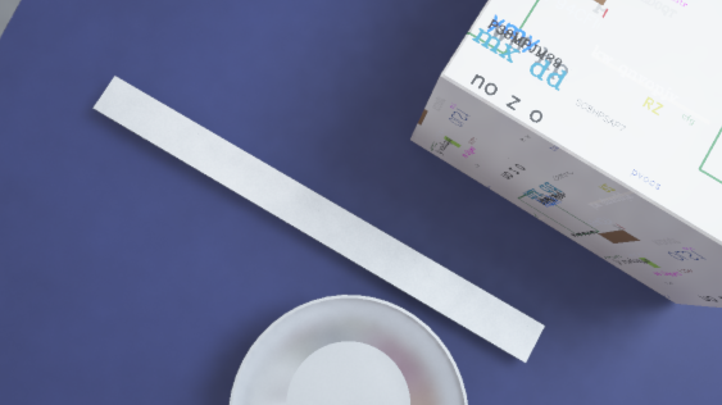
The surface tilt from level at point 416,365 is 35 degrees.
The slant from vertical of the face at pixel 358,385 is 90 degrees.
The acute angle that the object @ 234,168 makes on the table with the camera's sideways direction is 30 degrees.
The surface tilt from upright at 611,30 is 90 degrees.
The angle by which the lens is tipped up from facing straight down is 7 degrees.
